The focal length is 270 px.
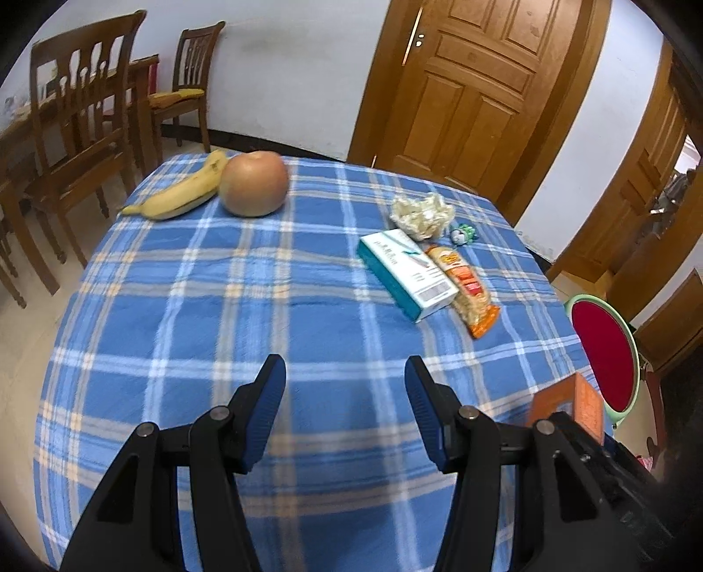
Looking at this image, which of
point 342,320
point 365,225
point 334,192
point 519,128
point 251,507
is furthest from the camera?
point 519,128

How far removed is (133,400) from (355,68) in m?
1.44

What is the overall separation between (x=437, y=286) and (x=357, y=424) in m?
0.13

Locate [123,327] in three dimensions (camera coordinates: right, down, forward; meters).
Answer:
(-0.168, 0.027, 0.149)

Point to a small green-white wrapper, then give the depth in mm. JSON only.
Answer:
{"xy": [464, 233], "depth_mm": 298}

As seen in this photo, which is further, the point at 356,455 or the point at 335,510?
the point at 356,455

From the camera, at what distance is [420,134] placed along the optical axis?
1.32 metres

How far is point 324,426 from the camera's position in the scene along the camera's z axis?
0.15m

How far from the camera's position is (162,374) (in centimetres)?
14.1

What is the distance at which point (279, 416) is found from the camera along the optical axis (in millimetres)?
147

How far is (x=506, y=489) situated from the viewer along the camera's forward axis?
5.19 inches

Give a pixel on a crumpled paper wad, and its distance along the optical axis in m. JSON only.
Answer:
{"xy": [424, 216], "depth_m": 0.259}

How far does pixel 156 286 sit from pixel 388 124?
1557mm

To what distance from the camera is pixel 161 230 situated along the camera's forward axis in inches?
8.54

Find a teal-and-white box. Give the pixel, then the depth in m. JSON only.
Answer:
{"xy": [409, 273], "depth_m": 0.222}

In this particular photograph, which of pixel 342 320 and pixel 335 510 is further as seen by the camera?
pixel 342 320

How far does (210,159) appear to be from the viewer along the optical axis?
269mm

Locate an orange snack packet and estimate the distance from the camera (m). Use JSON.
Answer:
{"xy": [466, 286], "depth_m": 0.228}

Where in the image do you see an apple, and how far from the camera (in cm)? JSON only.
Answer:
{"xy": [254, 184], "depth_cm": 21.7}

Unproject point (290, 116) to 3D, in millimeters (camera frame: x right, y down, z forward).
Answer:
(-328, -987, 1272)

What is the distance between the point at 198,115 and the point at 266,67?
20.50 inches

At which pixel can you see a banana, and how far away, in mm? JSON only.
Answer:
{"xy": [180, 194], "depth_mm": 218}

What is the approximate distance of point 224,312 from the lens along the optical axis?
0.597 ft
